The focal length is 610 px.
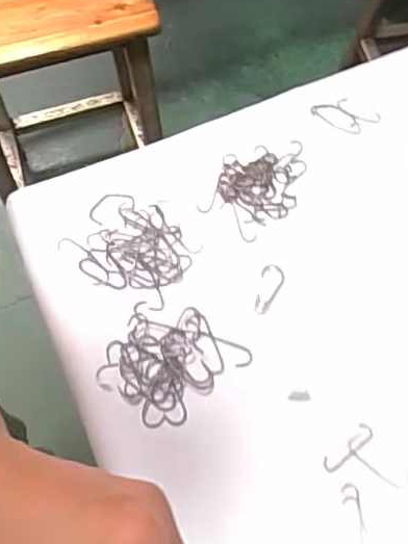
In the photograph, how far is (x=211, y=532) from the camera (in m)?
0.389

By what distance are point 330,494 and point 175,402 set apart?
0.364ft

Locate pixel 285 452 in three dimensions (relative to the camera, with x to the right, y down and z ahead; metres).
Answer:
(0.051, 0.114, 0.404)

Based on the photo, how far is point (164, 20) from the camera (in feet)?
5.126

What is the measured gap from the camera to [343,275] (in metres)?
0.446

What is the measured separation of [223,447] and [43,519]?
208 millimetres

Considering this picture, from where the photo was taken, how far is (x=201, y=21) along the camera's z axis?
1.556 meters

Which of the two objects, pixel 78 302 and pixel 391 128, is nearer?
pixel 78 302

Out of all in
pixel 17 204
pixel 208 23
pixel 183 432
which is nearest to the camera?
pixel 183 432

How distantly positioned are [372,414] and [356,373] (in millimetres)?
27

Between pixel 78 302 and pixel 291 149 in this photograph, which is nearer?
pixel 78 302

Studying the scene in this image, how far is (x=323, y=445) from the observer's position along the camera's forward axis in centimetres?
40.6

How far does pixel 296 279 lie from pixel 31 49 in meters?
0.481

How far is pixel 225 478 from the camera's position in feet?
1.307

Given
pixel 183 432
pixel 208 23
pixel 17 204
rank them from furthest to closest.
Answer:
pixel 208 23
pixel 17 204
pixel 183 432

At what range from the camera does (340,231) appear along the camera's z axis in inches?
18.13

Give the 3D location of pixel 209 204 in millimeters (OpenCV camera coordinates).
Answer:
(4, -52, 463)

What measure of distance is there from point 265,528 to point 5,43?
61.1cm

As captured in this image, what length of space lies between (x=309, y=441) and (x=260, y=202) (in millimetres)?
173

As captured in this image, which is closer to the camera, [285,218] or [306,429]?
[306,429]

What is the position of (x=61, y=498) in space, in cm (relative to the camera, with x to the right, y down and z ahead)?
(-4.9, 7.7, 21.5)

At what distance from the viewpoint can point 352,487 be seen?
1.310 feet

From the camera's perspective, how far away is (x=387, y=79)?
1.679 feet
